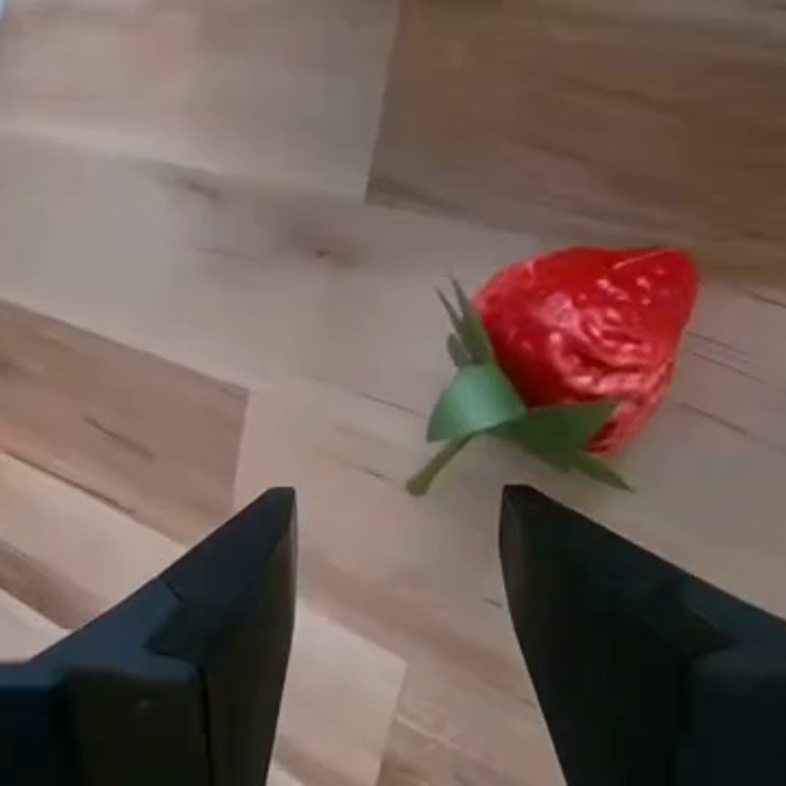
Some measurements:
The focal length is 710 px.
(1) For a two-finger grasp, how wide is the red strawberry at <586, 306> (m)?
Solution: 0.030m
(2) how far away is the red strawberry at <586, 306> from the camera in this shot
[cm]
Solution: 9.7cm
